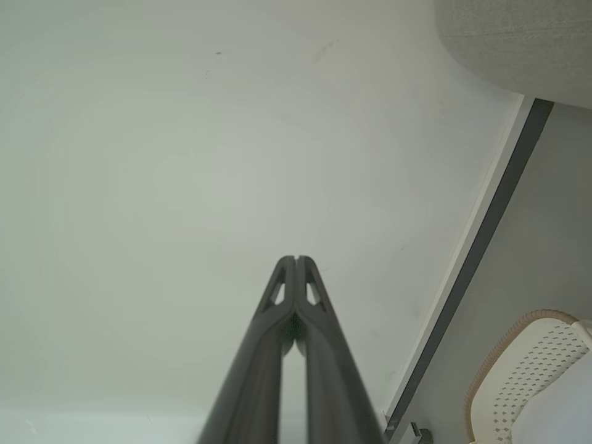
Between point (542, 226) and point (572, 378), the nearer to the camera turns out to be point (572, 378).
Relative to the camera, point (510, 335) sits at a depth of 41.1 centimetres.
In the depth comparison of point (410, 341) and point (272, 81), the closer one is point (272, 81).
The distance from point (127, 37) to point (410, 341) is 90.3 centimetres.
Along the camera's viewing axis, point (26, 37) is 45.9 centimetres out.
Looking through the camera, point (127, 37) is about 46.8 centimetres away.
The direct distance between point (542, 226) and point (26, 37) works out to 91.4 centimetres.
